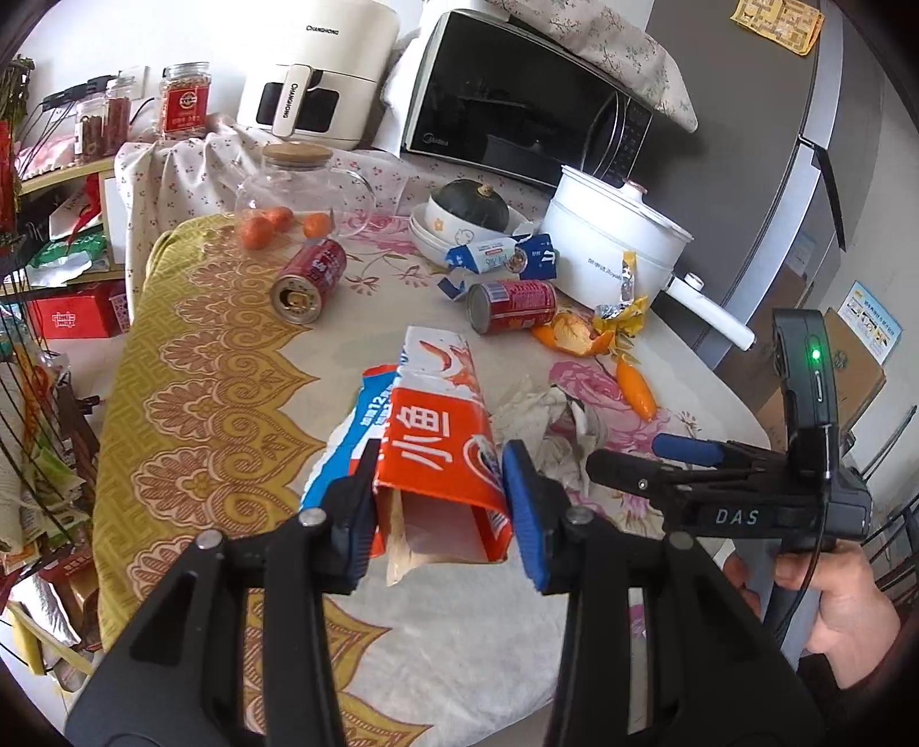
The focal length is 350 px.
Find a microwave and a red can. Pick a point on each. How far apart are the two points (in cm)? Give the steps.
Microwave: at (502, 99), depth ≈ 42.8 cm
Red can: at (502, 304), depth ≈ 33.4 cm
Difference in the image plane ≈ 34.9 cm
Depth difference = 42.8 − 33.4 = 9.4 cm
Straight-line distance = √(difference in the image plane² + depth difference²) = √(34.9² + 9.4²) = 36.1 cm
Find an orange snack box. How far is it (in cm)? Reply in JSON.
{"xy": [441, 392], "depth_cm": 13.3}
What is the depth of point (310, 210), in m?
0.404
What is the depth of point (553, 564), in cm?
6.8
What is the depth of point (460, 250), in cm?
34.3
